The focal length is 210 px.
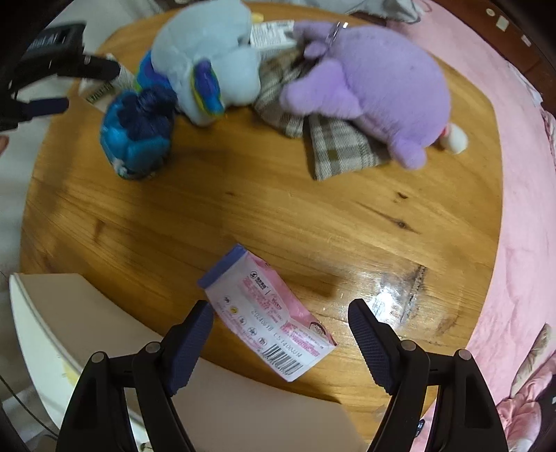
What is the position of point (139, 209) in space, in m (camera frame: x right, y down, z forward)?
(-0.115, -0.029, 0.146)

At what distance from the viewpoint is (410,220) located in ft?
0.431

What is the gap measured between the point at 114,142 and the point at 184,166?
61 mm

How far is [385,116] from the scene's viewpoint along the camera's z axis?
0.099 metres

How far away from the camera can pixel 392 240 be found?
13.3 cm

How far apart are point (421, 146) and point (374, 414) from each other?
216 millimetres

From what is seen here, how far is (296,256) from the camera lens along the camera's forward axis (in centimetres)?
13.8

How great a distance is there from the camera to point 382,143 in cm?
12.3

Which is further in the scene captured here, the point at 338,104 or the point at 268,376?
the point at 268,376

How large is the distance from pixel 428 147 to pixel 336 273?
0.127m

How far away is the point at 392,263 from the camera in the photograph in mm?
133

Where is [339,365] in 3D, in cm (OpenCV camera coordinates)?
(4.3, 8.9, 13.5)

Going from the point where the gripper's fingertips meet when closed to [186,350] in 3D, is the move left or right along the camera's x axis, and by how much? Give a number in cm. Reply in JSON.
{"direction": "left", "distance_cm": 4.0}

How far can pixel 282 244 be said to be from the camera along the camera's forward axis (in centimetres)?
13.9

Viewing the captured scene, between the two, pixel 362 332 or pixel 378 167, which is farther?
pixel 378 167

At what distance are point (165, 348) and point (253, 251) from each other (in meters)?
0.084

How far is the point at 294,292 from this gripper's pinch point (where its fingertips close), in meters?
0.011

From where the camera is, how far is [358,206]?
135mm

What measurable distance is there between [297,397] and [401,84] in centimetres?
21.6

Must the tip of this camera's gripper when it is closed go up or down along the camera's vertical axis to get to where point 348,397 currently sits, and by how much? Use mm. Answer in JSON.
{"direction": "down", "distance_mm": 86}

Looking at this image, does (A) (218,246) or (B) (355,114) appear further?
(A) (218,246)

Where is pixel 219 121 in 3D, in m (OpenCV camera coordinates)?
(-0.048, -0.095, 0.142)

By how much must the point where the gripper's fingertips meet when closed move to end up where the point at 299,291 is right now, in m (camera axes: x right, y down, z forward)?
(0.011, -0.006, 0.007)

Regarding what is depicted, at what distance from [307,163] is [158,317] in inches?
6.29

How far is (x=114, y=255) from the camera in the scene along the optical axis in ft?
0.475
